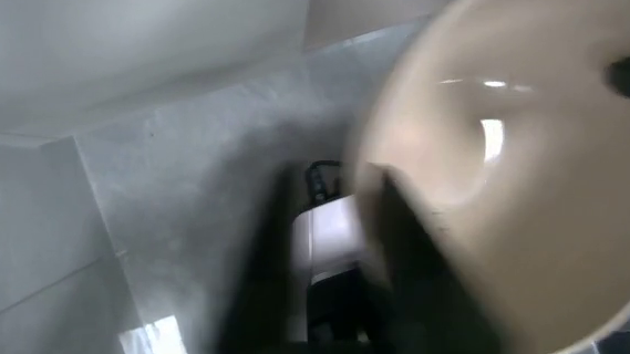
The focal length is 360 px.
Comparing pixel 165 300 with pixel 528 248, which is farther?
pixel 165 300

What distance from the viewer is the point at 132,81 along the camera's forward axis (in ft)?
1.389

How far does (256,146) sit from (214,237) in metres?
0.194

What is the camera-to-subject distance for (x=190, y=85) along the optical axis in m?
0.500

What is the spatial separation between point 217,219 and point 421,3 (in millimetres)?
505

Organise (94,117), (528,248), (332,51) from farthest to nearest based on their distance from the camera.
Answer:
(332,51) > (94,117) > (528,248)

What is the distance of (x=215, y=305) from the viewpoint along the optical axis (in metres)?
0.706

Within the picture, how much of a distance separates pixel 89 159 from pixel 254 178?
30.7 centimetres

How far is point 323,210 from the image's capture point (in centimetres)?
49.1

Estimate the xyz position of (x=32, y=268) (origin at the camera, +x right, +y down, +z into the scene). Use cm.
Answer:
(-38.7, 12.5, 47.6)

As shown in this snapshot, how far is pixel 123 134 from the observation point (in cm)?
66.4

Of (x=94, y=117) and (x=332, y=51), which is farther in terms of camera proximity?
(x=332, y=51)

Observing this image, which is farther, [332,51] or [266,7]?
[332,51]

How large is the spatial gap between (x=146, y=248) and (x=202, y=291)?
136mm

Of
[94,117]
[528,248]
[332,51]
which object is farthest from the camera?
[332,51]

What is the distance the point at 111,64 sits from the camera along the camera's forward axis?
0.361 metres

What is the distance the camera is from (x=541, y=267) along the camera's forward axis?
0.540 ft

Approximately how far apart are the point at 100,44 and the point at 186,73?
135 millimetres

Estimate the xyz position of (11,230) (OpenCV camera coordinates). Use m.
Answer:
(-0.403, 0.071, 0.463)

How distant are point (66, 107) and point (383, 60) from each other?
0.539 metres

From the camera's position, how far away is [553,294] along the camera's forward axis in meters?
0.158

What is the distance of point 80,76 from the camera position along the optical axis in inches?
14.48

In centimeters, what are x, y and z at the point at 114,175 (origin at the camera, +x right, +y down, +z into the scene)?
(-37.6, -0.3, 66.6)
